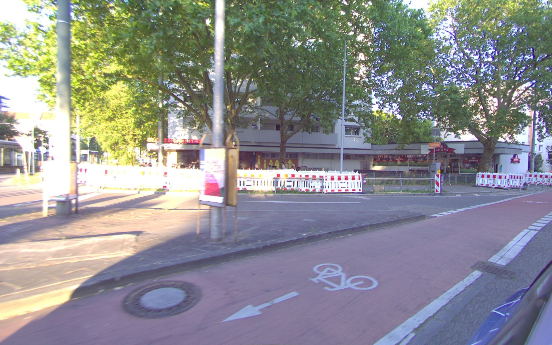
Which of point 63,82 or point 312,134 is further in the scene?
point 312,134

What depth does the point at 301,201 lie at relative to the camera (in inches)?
439

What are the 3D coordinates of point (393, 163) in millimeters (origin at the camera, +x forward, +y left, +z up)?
(37232, -15855, 682)

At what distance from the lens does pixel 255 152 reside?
34136 millimetres

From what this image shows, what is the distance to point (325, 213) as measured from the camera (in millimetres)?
7656

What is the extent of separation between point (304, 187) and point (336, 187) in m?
4.34

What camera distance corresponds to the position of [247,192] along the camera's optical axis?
577 inches

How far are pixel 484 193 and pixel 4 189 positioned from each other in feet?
85.1

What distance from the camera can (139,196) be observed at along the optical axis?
478 inches

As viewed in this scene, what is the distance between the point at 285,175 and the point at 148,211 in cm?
863

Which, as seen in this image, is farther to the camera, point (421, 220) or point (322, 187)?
point (322, 187)

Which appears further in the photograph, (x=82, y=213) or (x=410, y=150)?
(x=410, y=150)

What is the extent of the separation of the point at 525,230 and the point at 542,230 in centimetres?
39

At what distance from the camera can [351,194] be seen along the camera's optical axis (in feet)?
49.0

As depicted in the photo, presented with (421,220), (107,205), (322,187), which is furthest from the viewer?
(322,187)

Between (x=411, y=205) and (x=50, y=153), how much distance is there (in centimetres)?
3724

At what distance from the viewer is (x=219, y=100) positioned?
15.3ft

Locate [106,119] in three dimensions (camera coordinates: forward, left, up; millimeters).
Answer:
(38604, 22466, 6509)

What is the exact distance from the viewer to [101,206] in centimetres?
847

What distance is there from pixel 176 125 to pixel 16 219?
2661 centimetres

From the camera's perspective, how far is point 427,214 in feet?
27.2

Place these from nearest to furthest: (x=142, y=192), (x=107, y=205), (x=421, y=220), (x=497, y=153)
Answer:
(x=421, y=220), (x=107, y=205), (x=142, y=192), (x=497, y=153)

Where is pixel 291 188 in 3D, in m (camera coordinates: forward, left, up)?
(15.38, -1.01, -1.00)
